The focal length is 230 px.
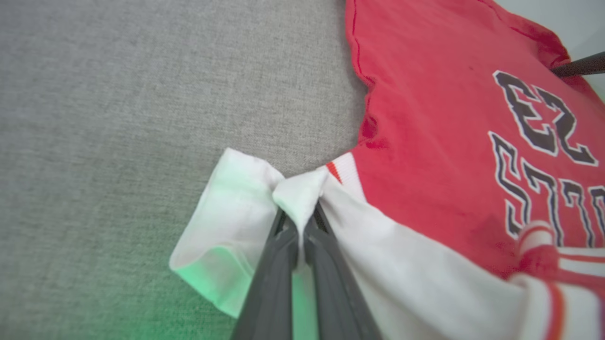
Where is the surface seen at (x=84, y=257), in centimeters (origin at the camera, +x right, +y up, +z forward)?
(-8.0, -3.5, 8.1)

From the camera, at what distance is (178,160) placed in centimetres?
10.0

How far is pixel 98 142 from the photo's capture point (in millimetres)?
97

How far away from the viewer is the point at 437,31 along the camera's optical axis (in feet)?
0.60

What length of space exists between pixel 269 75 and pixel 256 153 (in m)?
0.05

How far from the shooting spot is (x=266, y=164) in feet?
0.33

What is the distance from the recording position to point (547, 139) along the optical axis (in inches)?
6.37

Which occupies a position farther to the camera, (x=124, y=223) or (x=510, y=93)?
(x=510, y=93)

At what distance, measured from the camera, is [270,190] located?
97mm

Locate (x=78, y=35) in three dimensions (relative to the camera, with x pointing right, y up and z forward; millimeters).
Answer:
(-122, 69, 119)

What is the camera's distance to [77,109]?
0.10m

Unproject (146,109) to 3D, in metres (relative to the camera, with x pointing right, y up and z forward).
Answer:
(-0.073, 0.025, 0.107)

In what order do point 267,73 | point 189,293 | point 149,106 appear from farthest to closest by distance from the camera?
1. point 267,73
2. point 149,106
3. point 189,293

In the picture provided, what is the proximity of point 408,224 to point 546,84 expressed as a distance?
0.21 m

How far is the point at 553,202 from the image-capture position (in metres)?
0.14

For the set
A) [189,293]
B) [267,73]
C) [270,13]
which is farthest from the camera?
[270,13]

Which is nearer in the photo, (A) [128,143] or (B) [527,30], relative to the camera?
(A) [128,143]

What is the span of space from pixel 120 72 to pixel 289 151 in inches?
3.71

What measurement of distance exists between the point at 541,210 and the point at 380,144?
4.41 inches

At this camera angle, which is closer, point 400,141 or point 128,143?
point 128,143

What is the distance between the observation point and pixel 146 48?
12.2 cm

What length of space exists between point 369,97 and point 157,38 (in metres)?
0.12

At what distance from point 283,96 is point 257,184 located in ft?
0.17
